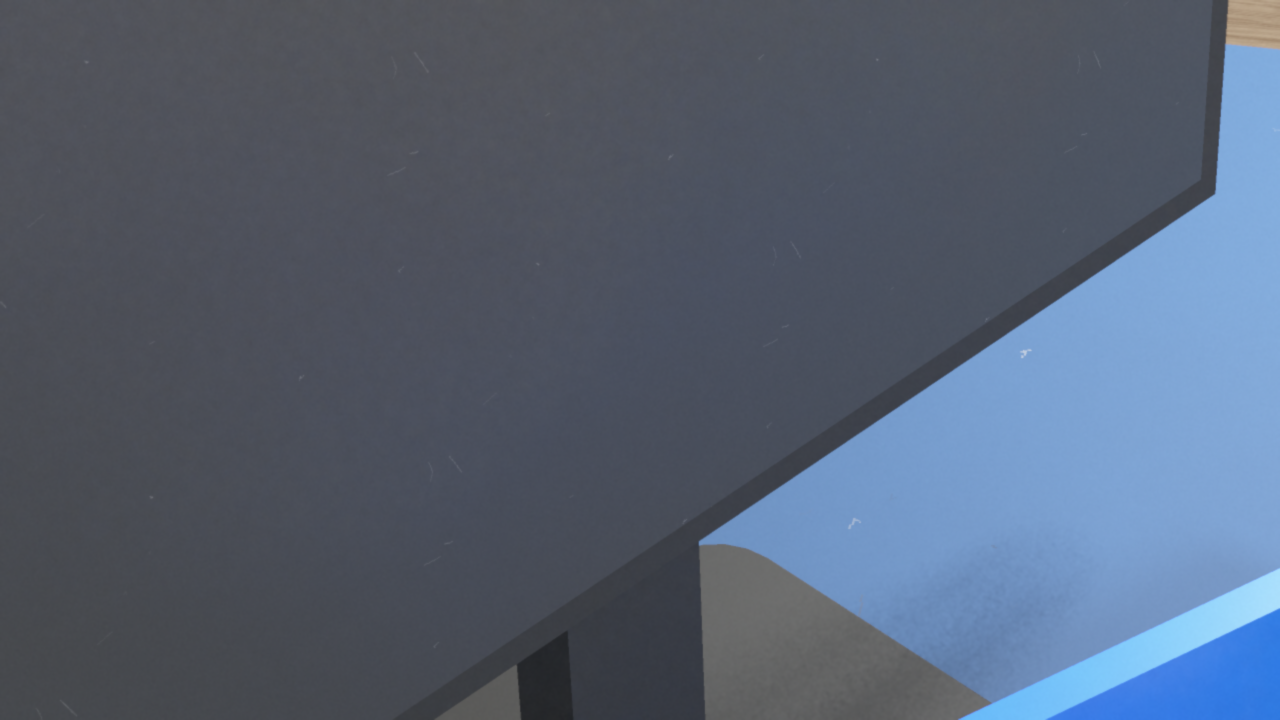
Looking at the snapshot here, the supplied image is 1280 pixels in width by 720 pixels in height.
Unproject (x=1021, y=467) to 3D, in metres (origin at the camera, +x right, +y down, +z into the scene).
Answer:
(0.133, 0.038, 1.386)

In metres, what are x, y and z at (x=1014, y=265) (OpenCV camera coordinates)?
(0.118, -0.030, 1.248)

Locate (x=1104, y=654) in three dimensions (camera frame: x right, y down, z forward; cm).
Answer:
(13.3, 8.4, 113.6)

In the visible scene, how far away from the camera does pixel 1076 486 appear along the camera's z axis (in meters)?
1.38

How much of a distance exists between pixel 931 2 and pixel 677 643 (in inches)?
8.57

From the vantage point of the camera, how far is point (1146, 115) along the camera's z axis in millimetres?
1265

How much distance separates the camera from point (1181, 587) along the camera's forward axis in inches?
52.56

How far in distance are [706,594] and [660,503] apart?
0.535ft

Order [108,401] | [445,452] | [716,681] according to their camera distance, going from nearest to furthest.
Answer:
1. [108,401]
2. [445,452]
3. [716,681]

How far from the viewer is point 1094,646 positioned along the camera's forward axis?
1314 millimetres

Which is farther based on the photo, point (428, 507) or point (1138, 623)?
point (1138, 623)

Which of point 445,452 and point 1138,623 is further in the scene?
point 1138,623

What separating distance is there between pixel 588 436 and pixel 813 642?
0.672 feet

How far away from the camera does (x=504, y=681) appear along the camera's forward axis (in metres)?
1.30

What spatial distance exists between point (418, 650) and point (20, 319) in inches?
8.34

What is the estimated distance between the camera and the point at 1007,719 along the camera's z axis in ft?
3.67

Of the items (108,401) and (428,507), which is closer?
(108,401)

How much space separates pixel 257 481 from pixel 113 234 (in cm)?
10.4

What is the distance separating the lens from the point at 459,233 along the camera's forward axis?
104.7 cm

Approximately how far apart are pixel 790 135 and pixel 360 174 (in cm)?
17.0

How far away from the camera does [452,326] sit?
106.2cm

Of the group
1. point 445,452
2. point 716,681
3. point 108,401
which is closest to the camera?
point 108,401

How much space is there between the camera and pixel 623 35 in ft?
3.47
